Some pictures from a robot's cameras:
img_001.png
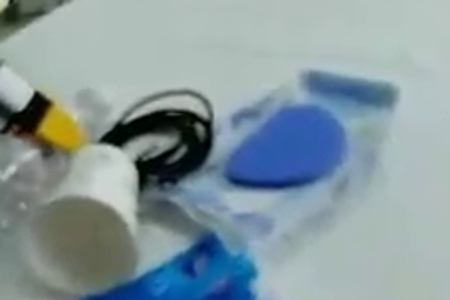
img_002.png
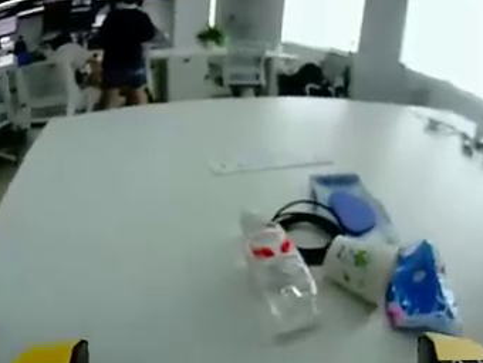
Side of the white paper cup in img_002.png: right.
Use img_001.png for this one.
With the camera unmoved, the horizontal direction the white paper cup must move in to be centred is right.
